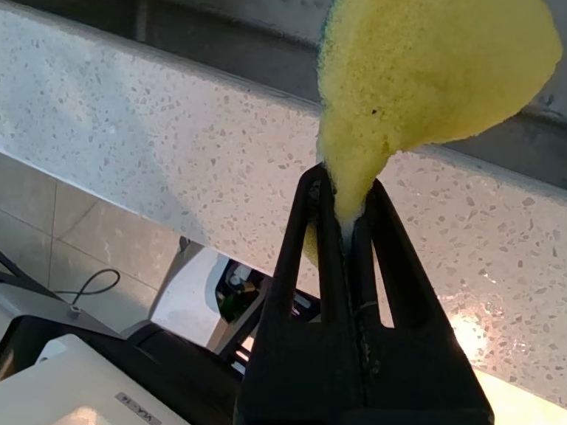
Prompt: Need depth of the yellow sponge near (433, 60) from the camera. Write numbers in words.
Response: ten centimetres

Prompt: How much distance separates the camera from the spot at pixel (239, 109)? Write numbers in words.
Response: twenty-six centimetres

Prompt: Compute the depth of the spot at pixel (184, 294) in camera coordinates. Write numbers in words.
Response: one hundred seventeen centimetres

